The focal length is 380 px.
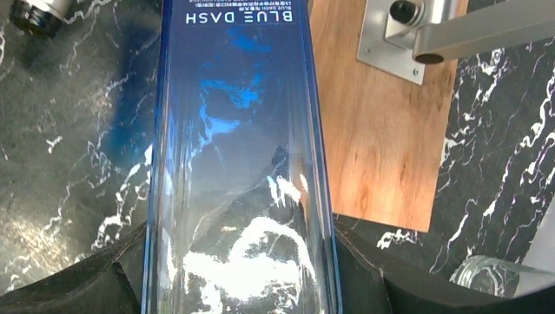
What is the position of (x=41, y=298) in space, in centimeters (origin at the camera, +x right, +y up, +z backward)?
(-4.4, -2.6, -6.5)

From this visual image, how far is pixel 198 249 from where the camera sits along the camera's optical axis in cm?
11.2

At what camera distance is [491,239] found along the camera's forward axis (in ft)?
1.812

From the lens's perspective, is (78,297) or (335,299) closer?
(78,297)

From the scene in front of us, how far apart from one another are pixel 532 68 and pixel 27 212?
2.256 ft

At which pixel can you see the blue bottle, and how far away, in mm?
(241,121), 130 mm

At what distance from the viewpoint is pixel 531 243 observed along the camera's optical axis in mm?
597

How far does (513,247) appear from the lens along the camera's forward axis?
1.889ft

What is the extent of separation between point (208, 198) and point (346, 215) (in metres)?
0.335

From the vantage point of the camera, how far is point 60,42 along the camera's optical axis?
0.995 feet

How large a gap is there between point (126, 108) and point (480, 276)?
49.3 cm

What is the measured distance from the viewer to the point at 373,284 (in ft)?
0.282

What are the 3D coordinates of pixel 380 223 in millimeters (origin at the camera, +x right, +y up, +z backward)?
(123, -80, -458)

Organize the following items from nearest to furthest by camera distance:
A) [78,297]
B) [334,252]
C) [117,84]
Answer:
[78,297] < [334,252] < [117,84]

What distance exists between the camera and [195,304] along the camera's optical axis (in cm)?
10.5

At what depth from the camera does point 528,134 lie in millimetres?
593

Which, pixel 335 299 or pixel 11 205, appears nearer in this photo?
pixel 335 299

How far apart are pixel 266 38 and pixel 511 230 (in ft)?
1.878
